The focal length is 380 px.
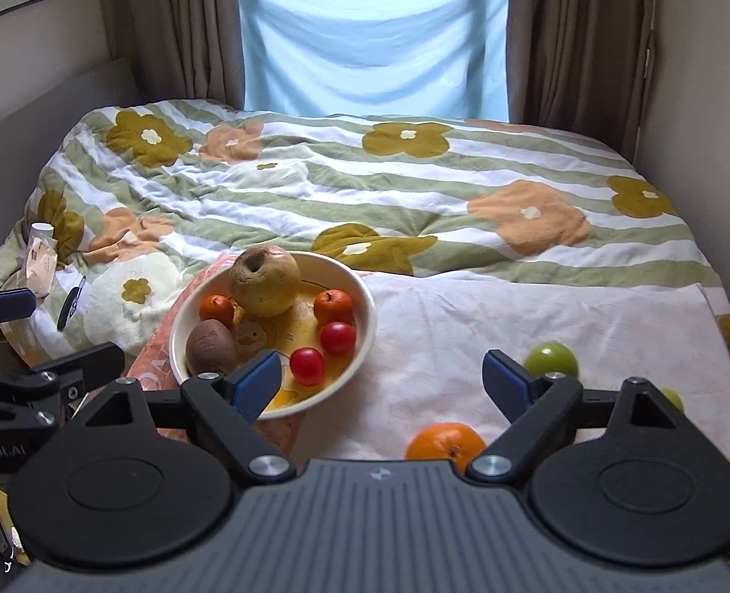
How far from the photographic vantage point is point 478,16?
1136 millimetres

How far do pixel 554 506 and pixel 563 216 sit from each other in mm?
882

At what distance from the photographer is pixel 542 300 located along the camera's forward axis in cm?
39.1

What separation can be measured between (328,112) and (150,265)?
110.1 centimetres

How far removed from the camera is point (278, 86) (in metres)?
1.462

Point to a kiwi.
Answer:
(211, 347)

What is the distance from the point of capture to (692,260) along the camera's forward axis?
1.950ft

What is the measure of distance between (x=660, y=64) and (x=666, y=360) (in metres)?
1.242

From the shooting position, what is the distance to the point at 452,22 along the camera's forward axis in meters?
1.171

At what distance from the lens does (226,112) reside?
134.3cm

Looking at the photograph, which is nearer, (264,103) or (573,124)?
(573,124)

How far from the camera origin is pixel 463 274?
68.6 centimetres

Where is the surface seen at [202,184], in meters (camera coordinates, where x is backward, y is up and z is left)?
(-1.003, 0.317, 0.476)

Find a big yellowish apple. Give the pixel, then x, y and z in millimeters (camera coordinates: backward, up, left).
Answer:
[266, 281], at (-344, 13, 91)

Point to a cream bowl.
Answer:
(367, 330)

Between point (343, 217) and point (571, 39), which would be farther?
point (571, 39)

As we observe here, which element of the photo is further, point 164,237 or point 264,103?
point 264,103

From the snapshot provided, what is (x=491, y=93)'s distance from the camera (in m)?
1.366

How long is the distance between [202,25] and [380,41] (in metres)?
0.741

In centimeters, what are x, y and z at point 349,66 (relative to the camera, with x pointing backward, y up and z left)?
(-135.9, 94.3, 6.9)
